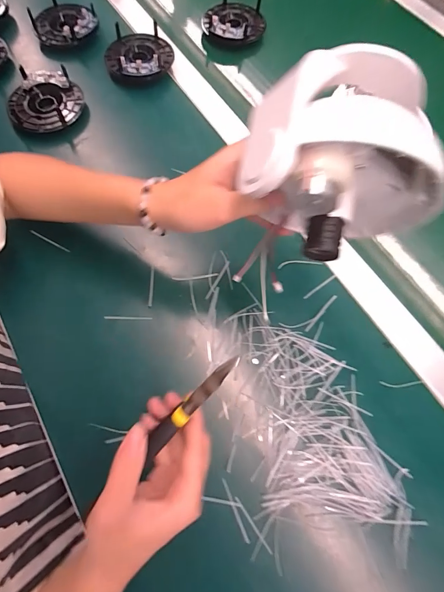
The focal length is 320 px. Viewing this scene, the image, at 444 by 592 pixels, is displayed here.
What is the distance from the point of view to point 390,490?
12.90 inches

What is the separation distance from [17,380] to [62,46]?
0.494m

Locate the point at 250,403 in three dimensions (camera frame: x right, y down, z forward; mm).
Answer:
(25, 104, 336)

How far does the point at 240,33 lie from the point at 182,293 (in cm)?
43.6

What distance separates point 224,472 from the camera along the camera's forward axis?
319mm

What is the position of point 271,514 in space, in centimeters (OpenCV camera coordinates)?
(4.0, 19.1, 31.2)

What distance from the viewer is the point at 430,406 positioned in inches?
14.05

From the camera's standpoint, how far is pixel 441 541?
0.326 m

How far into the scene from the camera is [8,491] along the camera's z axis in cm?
22.0

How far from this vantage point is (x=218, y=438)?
0.323 meters

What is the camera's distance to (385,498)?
32.5 cm

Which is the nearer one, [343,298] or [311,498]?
[311,498]

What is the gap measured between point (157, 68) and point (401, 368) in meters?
0.492

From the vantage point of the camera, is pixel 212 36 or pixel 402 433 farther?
pixel 212 36

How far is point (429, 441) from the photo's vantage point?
1.140 ft

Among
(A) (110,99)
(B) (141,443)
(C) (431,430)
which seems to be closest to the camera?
(B) (141,443)

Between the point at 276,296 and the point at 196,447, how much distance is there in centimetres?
18.3

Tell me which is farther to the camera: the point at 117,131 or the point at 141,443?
the point at 117,131

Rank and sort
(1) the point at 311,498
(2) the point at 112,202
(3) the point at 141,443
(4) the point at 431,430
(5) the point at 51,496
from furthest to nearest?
1. (4) the point at 431,430
2. (1) the point at 311,498
3. (5) the point at 51,496
4. (2) the point at 112,202
5. (3) the point at 141,443

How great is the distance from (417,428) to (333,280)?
163mm

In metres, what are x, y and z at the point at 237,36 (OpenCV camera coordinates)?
(0.023, -0.414, 0.478)

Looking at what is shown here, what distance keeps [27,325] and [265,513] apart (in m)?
0.292

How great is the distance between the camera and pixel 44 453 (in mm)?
287
